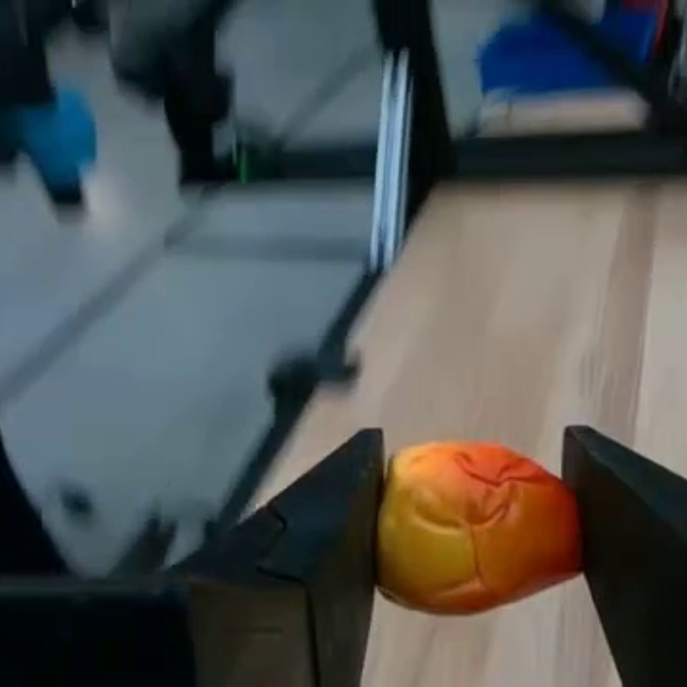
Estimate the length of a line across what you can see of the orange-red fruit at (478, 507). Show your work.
Real size ~ 2.5 cm
Edges: (478, 443), (478, 611)
Apparent size = 611 - 443 = 168 px
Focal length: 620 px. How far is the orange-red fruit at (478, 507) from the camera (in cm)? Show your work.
Distance from the camera = focal length * real size / apparent size = 620 * 2.5 / 168 = 9.2 cm
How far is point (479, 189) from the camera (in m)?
0.521
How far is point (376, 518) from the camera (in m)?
0.091
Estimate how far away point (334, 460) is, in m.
0.089
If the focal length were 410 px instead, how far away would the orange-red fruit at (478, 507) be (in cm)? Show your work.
Distance from the camera = focal length * real size / apparent size = 410 * 2.5 / 168 = 6.1 cm
